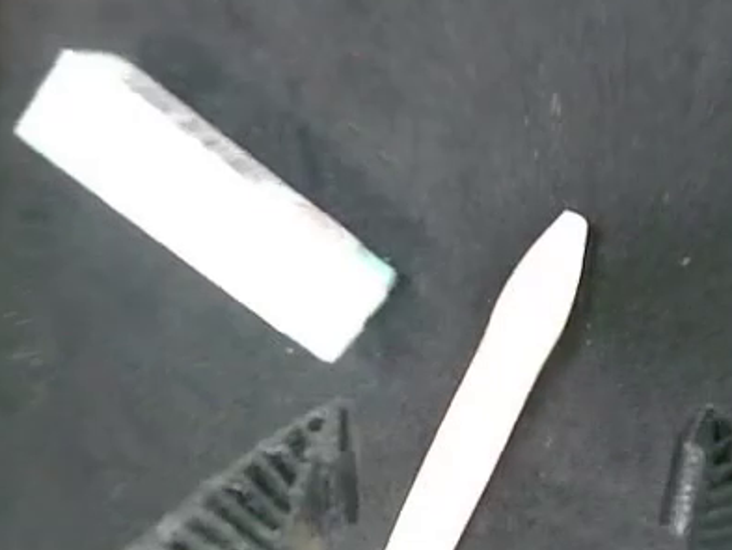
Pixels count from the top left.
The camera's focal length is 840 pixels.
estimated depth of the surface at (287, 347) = 16 centimeters
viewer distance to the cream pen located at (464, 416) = 15 centimeters
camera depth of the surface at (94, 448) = 17 centimeters
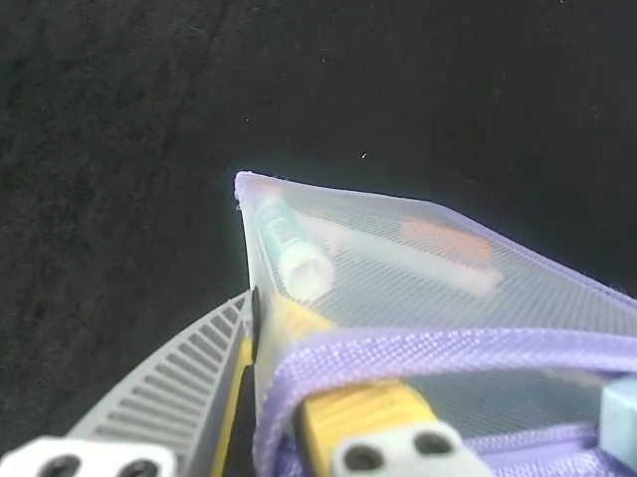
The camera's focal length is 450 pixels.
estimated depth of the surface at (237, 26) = 30 centimeters
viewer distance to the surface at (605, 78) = 34 centimeters
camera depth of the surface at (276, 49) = 30 centimeters
